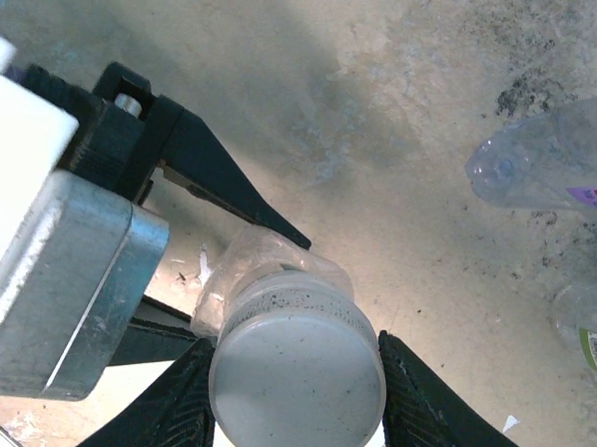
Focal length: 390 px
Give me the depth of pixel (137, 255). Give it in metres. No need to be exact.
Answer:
approximately 0.08 metres
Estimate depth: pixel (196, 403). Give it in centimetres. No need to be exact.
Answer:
approximately 8 centimetres
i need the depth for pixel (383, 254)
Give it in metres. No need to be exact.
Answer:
approximately 0.26 metres
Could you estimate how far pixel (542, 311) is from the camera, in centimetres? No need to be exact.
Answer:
approximately 28 centimetres
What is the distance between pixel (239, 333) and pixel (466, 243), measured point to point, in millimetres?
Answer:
approximately 231 millimetres
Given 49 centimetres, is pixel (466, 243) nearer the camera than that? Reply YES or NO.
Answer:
YES
